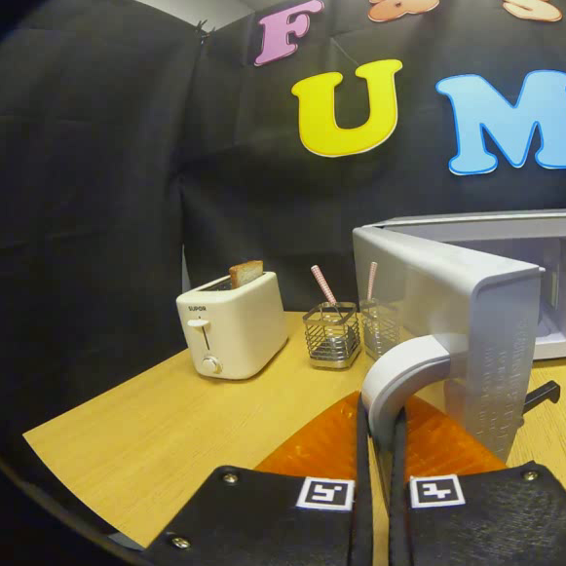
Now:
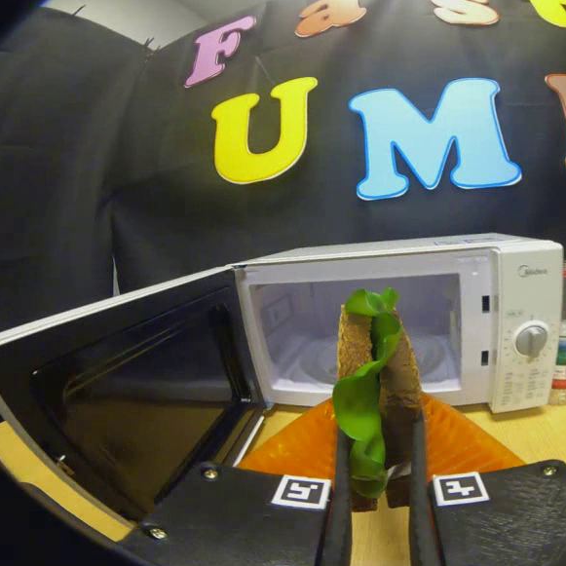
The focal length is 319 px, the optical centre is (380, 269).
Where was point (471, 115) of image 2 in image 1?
[550, 103]
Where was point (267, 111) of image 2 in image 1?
[353, 89]
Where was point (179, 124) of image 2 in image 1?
[255, 100]
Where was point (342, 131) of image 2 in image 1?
[430, 111]
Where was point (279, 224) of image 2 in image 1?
[371, 197]
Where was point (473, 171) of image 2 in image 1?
[555, 154]
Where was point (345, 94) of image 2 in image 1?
[430, 78]
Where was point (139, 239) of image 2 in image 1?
[212, 213]
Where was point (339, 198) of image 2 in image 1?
[431, 173]
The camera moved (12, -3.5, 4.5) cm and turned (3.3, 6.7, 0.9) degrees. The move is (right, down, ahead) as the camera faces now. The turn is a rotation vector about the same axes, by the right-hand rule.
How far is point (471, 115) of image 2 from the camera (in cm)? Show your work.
Same point in image 1: (550, 103)
Lens distortion: too large to triangulate
Depth by eye ≈ 58.0 cm
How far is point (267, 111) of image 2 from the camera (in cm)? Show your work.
Same point in image 1: (353, 89)
Lens distortion: too large to triangulate
Depth by eye ≈ 66.8 cm
